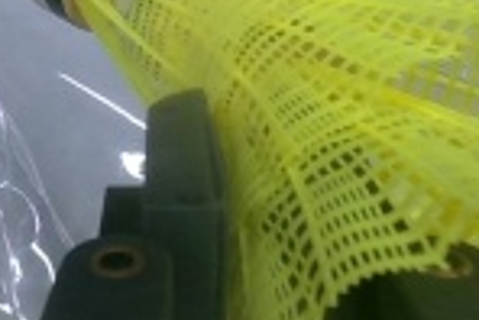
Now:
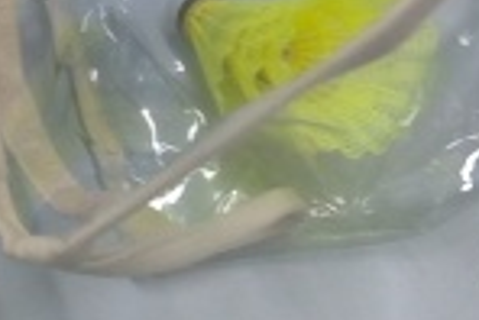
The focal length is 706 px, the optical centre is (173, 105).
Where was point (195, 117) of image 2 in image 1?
hidden
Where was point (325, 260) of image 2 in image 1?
out of view
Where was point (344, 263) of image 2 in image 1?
out of view
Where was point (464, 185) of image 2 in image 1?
out of view
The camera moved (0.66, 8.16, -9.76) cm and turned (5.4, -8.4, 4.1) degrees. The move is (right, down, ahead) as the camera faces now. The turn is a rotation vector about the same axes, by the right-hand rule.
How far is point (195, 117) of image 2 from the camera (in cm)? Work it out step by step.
Match in image 1: hidden, so can't triangulate
Depth by eye ≈ 32.0 cm
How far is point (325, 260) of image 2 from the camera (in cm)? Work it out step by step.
Match in image 1: out of view, so can't triangulate
Depth by eye ≈ 28.0 cm
